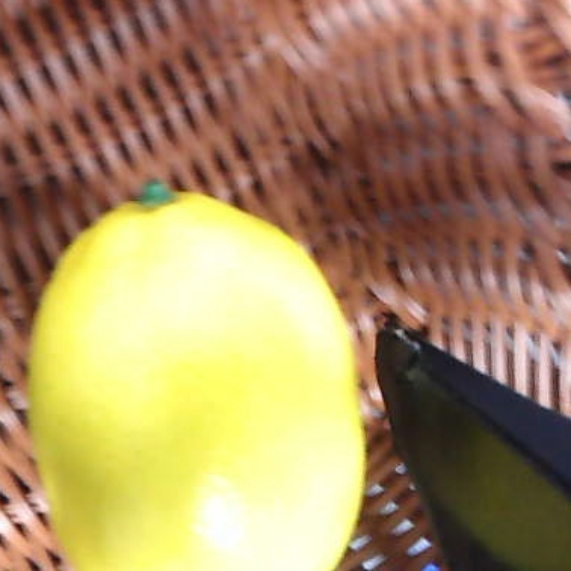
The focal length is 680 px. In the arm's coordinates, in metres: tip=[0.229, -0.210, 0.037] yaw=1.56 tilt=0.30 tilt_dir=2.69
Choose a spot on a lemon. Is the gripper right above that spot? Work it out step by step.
Lemon: at (195, 404)
Where the gripper would land: (189, 347)
Gap right in the image ~ -0.003 m
Gap up in the image ~ 0.000 m
Image right, in the arm's axes = (cos(yaw), sin(yaw)) = (cos(1.56), sin(1.56)) = (0.011, 1.000)
Image up, in the arm's axes = (-sin(yaw), cos(yaw)) = (-1.000, 0.011)
Move = gap right * image right + gap up * image up = -0.003 * (0.011, 1.000) + 0.000 * (-1.000, 0.011) = (0.000, -0.003) m
Target = tip + move = (0.229, -0.210) + (0.000, -0.003) = (0.229, -0.213) m
Length of the move = sqrt(0.000**2 + (-0.003)**2) = 0.003 m
Lined up (within 0.02 m)? 0.003 < 0.02, so yes
